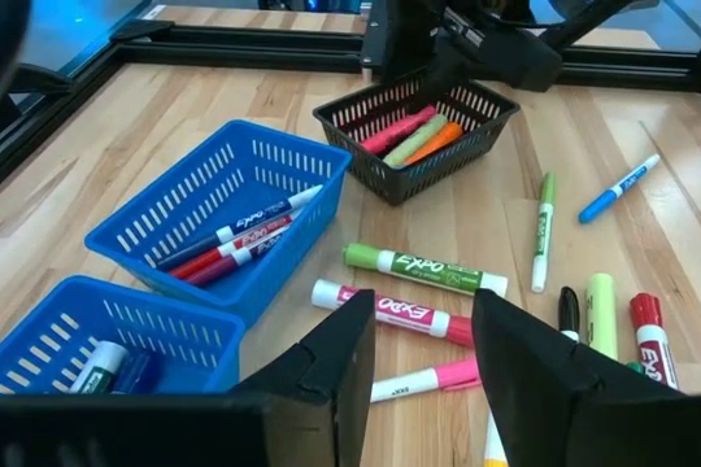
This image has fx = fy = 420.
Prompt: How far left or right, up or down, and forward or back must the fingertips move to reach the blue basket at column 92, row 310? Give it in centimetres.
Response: left by 18.4 cm, down by 6.9 cm, forward by 11.8 cm

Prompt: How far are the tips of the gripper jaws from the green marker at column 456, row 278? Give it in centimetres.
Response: approximately 19.2 cm

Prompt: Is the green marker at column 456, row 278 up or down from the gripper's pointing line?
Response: down

